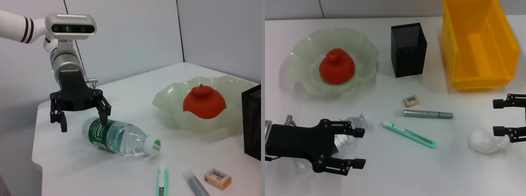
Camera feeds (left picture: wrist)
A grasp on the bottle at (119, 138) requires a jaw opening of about 61 millimetres.
